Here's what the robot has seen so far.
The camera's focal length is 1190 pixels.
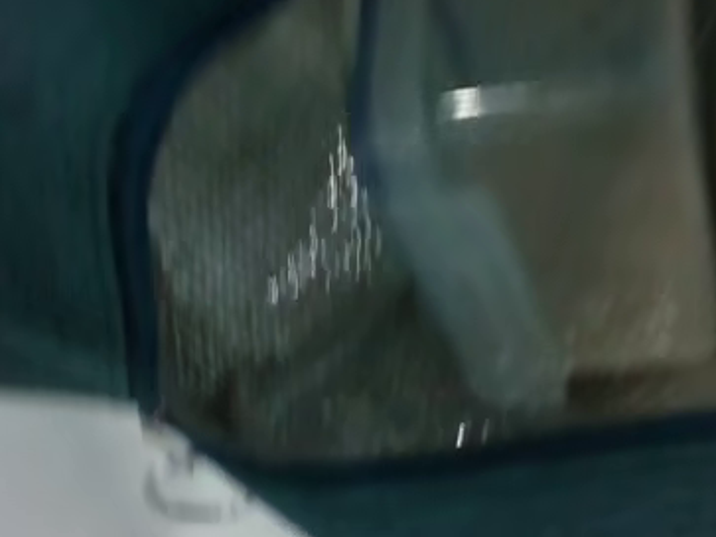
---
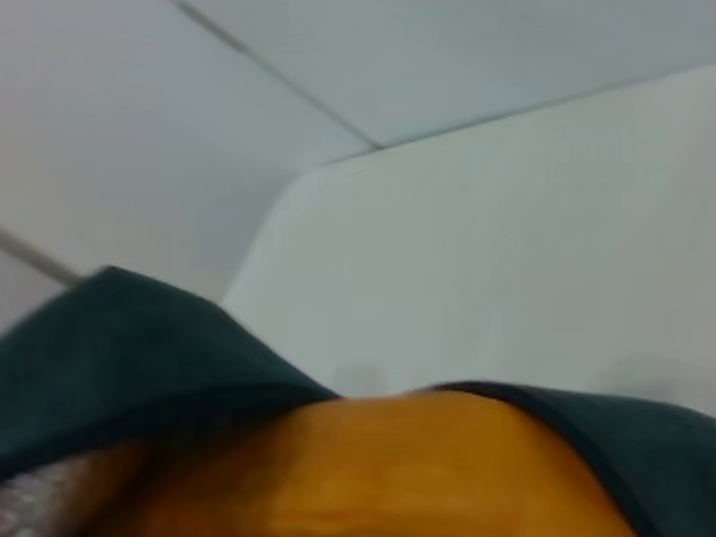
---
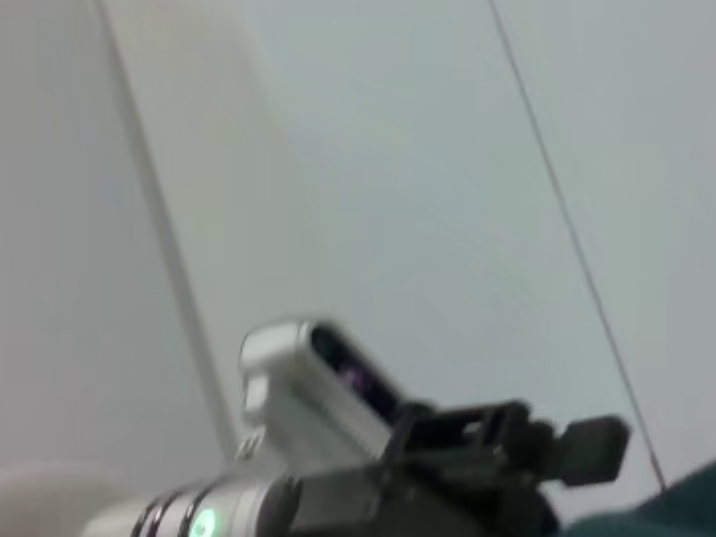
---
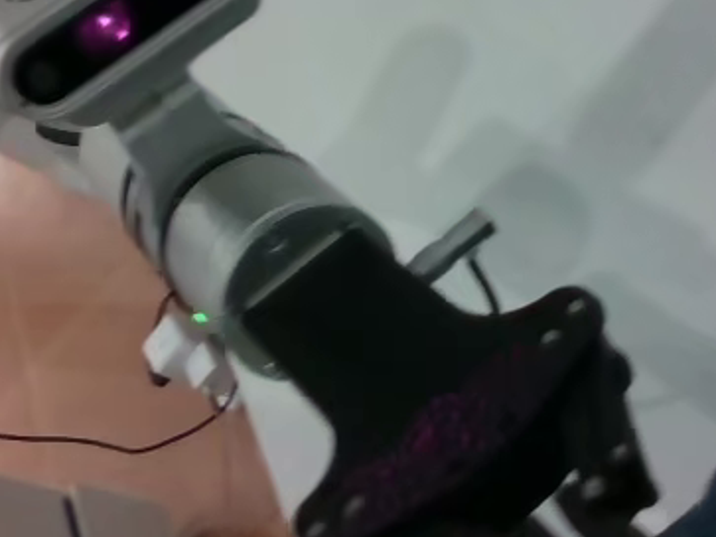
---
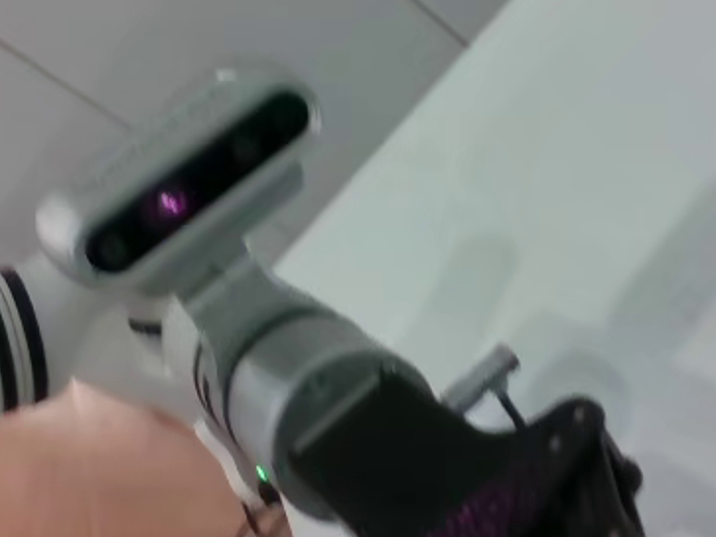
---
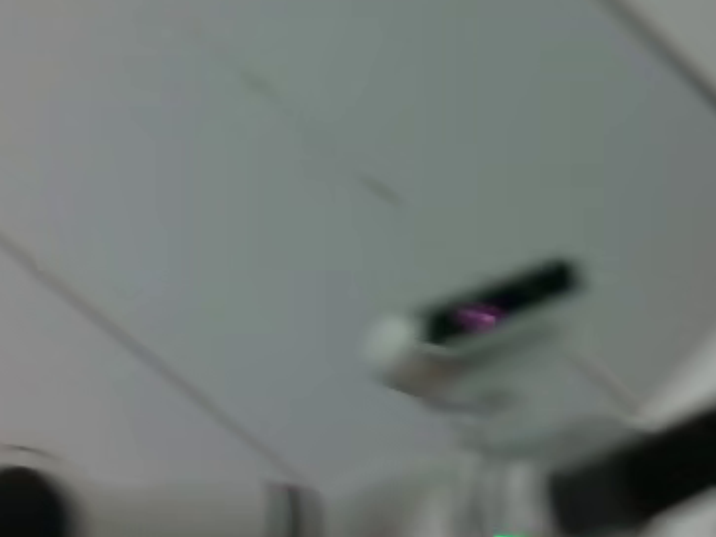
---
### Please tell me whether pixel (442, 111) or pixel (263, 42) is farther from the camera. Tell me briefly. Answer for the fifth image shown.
Probably pixel (263, 42).

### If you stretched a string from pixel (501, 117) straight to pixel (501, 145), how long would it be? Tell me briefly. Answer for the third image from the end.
Straight line: 0.016 meters.

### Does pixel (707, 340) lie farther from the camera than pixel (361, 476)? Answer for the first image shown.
Yes.

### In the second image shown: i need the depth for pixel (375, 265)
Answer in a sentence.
Its depth is about 0.671 meters.

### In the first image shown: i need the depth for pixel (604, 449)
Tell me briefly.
Roughly 0.204 meters.

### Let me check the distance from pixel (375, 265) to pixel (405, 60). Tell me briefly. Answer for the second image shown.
roughly 0.138 meters

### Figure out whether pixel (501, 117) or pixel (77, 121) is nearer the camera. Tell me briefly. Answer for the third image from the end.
Closer: pixel (77, 121)

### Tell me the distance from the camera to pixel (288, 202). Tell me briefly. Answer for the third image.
1.128 meters or so.

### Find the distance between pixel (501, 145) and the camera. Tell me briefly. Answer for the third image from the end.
0.567 meters, roughly.

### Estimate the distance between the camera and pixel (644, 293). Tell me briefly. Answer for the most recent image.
Roughly 1.438 meters from the viewpoint.

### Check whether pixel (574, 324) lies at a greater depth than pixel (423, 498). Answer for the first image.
Yes.

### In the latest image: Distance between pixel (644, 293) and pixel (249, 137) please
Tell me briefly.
Somewhere around 0.510 meters.

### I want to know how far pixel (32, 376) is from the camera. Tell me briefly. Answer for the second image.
Around 0.260 meters.

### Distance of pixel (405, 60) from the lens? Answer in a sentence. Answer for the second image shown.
The depth is 0.576 meters.

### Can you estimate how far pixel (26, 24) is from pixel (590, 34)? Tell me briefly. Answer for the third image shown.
Around 0.892 meters.

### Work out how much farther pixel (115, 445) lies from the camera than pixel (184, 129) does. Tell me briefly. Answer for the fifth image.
2.170 meters.

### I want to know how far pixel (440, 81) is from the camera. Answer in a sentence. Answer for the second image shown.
I'd estimate 0.582 meters.

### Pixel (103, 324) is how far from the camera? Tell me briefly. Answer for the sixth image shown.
Somewhere near 1.423 meters.

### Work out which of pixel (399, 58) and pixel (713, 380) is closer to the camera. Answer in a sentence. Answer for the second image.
Pixel (713, 380) is closer.

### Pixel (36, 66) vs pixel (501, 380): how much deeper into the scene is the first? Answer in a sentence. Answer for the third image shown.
It's 0.531 meters deeper.

